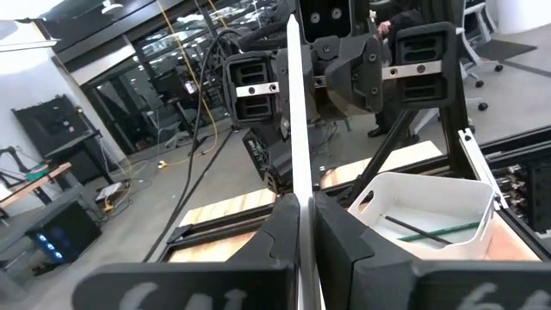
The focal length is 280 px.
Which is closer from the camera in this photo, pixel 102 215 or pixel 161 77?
pixel 102 215

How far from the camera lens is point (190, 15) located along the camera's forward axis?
4.413 metres

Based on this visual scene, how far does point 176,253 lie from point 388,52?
722 millimetres

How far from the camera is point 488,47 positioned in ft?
12.901

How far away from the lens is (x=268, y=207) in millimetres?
735

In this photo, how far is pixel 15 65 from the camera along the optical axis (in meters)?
4.059

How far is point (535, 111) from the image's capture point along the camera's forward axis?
2.198 metres

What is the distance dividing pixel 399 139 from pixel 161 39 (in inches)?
195.22

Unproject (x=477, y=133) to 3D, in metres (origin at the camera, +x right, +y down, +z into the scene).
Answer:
(1.613, -0.192, 2.236)

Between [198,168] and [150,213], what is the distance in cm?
94.7

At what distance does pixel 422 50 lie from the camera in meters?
0.226

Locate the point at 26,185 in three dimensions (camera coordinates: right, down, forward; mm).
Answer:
(-2762, 306, 3021)

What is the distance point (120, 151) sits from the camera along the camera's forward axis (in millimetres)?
5249

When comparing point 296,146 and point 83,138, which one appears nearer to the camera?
point 296,146

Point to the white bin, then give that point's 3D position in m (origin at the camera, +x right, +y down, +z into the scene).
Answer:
(430, 194), at (0.274, 0.066, 0.498)

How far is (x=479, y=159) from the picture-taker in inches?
19.89

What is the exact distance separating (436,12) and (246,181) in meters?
2.734

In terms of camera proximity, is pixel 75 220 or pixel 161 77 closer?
pixel 75 220
